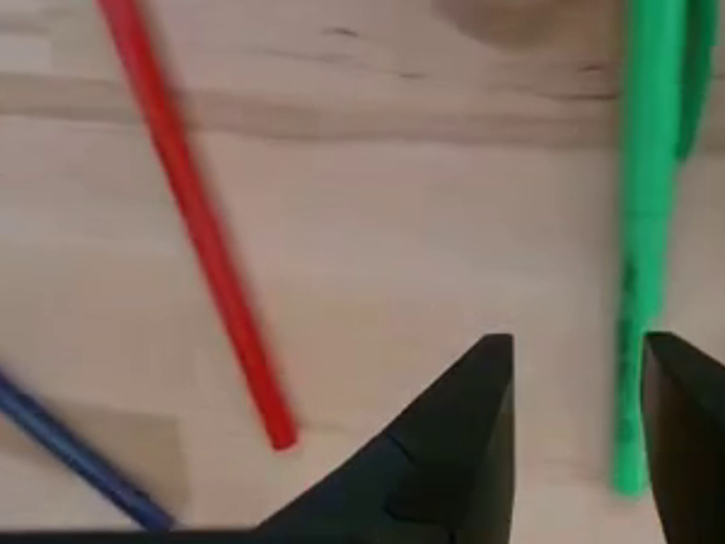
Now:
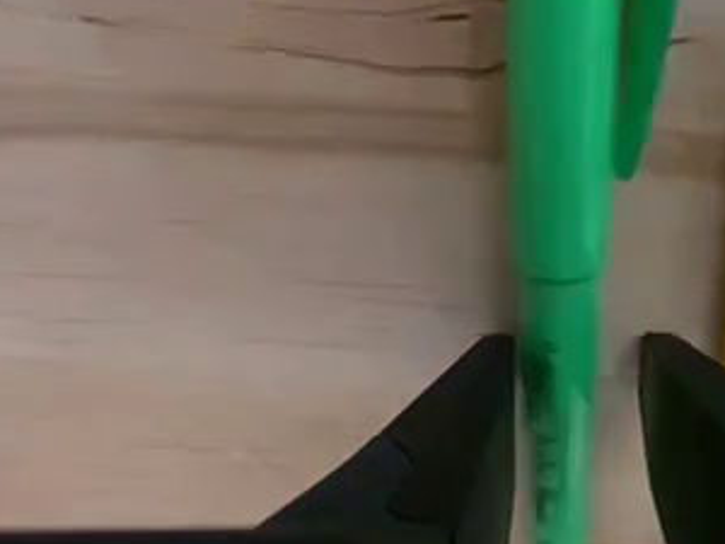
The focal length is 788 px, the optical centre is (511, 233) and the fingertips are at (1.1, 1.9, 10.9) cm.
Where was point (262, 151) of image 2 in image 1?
[488, 145]
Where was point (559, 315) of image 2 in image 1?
[645, 242]
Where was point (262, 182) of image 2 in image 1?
[486, 163]
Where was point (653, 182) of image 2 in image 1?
[708, 159]
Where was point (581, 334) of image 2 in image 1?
[658, 254]
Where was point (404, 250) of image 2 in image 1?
[563, 202]
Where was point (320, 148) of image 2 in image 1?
[519, 143]
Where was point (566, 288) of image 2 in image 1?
[648, 221]
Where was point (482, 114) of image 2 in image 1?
[607, 121]
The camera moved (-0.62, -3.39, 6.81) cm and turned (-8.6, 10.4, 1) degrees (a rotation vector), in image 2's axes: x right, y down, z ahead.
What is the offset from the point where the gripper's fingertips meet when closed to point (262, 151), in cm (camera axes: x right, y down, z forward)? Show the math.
In image 1: (488, 145)
Lens distortion: small
Without the rotation = (488, 145) rotated by (8.6, -10.4, -1) degrees = (337, 20)
Parallax in y = 20 - 151 = -131 px
Pixels from centre = 20 - 233 = -213 px
Depth = (focal length · move down - pixels from centre · move ahead) / parallax = (788 · (-3.39) - (-213) · 6.81) / (-131) = (-2671.32 - (-1450.53)) / (-131) = -1220.79 / (-131) = 9.3 cm
Right of the camera = (x - centre x) · depth / focal length = (262 - 511) · 9.3 / 788 = -2.9 cm
Down from the camera = (y - centre y) · depth / focal length = (151 - 233) · 9.3 / 788 = -1.0 cm
From the fingertips = (right, down, depth) - fingertips = (-2.9, -1.0, 9.3) - (1.1, 1.9, 10.9) = (-4.0, -2.9, -1.6) cm
Between the fingers? no
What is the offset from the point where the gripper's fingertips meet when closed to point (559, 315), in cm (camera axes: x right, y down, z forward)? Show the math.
In image 1: (645, 242)
Lens distortion: small
Without the rotation = (645, 242) rotated by (8.6, -10.4, -1) degrees = (500, 122)
Parallax in y = 122 - 315 = -193 px
Pixels from centre = 122 - 233 = -111 px
Depth = (focal length · move down - pixels from centre · move ahead) / parallax = (788 · (-3.39) - (-111) · 6.81) / (-193) = (-2671.32 - (-755.91)) / (-193) = -1915.41 / (-193) = 9.9 cm
Right of the camera = (x - centre x) · depth / focal length = (559 - 511) · 9.9 / 788 = 0.6 cm
Down from the camera = (y - centre y) · depth / focal length = (315 - 233) · 9.9 / 788 = 1.0 cm
From the fingertips = (right, down, depth) - fingertips = (0.6, 1.0, 9.9) - (1.1, 1.9, 10.9) = (-0.5, -0.9, -1.0) cm
Between the fingers? maybe
